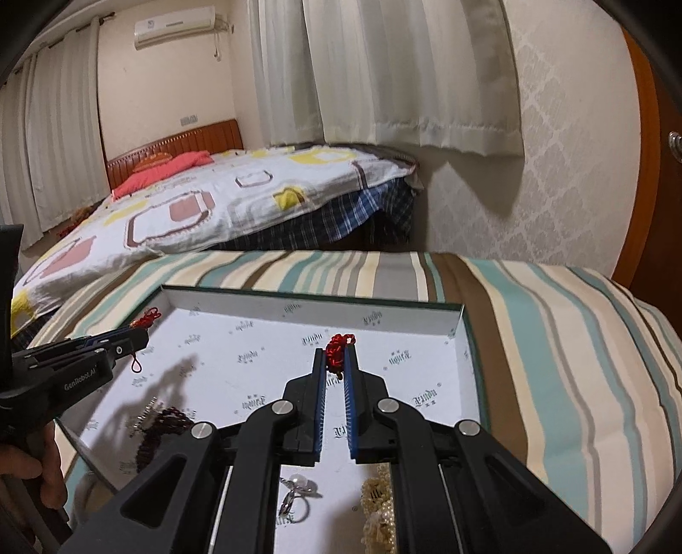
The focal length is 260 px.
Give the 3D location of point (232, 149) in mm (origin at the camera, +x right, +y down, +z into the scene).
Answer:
(-1017, -1435, 2203)

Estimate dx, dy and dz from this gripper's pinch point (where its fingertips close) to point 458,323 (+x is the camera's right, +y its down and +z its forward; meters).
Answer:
(0.104, -0.010, 0.072)

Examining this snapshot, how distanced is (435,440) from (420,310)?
151 millimetres

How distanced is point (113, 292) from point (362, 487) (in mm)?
484

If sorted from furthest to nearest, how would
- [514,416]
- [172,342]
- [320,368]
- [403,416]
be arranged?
[172,342] → [514,416] → [320,368] → [403,416]

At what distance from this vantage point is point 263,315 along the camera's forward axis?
0.252 m

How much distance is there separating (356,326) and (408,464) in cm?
18.1

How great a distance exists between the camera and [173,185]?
0.966m

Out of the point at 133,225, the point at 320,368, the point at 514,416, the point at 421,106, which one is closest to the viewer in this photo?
the point at 320,368

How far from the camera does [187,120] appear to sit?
6.124ft

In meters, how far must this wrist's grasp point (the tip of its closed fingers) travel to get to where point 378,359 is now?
0.085

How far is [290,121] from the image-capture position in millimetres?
1074

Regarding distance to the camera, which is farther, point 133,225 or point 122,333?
point 133,225

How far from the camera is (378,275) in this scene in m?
0.291

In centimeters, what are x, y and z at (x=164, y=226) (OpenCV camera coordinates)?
(-42.7, -16.5, 54.8)

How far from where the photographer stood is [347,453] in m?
0.143

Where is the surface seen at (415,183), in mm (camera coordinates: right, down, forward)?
(283, -374, 814)

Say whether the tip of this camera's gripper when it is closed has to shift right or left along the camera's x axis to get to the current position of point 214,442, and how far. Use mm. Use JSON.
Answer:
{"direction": "left", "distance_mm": 34}

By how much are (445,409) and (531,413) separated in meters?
0.072

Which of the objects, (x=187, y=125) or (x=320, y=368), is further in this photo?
(x=187, y=125)

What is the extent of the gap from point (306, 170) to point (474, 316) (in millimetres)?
694

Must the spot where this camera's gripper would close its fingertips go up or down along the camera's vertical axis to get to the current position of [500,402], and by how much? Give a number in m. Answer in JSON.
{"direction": "down", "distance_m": 0.045}

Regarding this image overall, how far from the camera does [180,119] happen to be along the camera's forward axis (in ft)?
5.956

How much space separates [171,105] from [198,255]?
2.522m

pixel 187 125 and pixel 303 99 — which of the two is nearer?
pixel 303 99

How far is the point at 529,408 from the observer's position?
5.48 inches

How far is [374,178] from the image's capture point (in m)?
0.749
